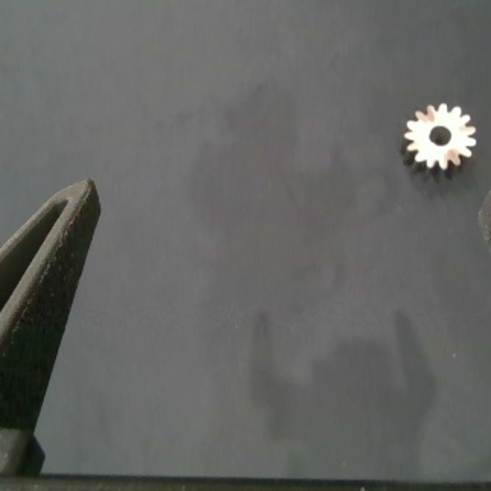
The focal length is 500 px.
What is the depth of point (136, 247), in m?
0.42
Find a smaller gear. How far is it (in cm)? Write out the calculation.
Location: (440, 133)
Endpoints: (405, 136), (471, 136)
Span in pixels = 471 - 405 = 66 px
True span ≈ 4.7 cm
Depth = focal length * true span / span in pixels = 500 * 4.7 / 66 = 35.6 cm
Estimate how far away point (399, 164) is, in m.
0.39
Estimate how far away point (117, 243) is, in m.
0.42
